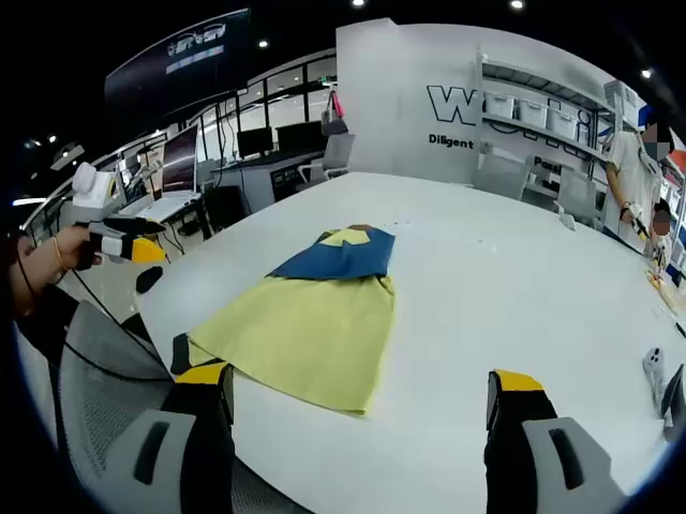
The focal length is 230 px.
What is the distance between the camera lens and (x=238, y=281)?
1.329ft

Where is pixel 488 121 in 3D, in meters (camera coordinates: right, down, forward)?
(1.460, -1.620, 1.779)

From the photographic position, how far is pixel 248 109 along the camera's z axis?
344.9 cm

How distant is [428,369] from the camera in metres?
0.246

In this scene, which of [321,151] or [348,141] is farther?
[321,151]

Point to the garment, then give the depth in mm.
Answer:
(311,316), 325 mm

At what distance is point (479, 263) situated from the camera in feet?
1.396

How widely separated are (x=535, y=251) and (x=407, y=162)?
92.60 inches

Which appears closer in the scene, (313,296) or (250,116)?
(313,296)

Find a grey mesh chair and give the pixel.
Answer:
[102, 396]

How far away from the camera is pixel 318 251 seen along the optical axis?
45.5 cm

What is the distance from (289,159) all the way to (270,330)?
89.82 inches

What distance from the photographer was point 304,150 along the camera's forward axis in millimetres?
2612

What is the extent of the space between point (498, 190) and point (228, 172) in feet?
9.036

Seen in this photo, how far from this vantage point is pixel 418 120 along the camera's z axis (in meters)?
2.148

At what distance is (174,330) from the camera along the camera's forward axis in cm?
29.3

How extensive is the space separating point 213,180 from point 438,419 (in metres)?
3.180

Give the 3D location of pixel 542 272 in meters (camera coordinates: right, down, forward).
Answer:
(0.430, 0.009, 0.389)

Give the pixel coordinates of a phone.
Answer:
[652,362]
